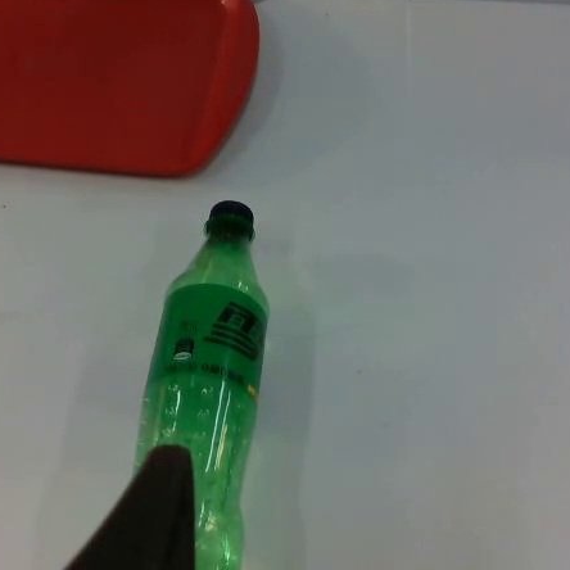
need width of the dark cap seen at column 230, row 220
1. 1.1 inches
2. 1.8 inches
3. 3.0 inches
1
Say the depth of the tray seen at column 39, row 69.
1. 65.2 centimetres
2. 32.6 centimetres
1
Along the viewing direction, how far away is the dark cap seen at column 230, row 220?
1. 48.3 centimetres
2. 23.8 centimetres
1
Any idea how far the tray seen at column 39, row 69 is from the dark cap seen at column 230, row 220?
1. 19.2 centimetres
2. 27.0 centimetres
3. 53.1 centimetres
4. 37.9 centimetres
2
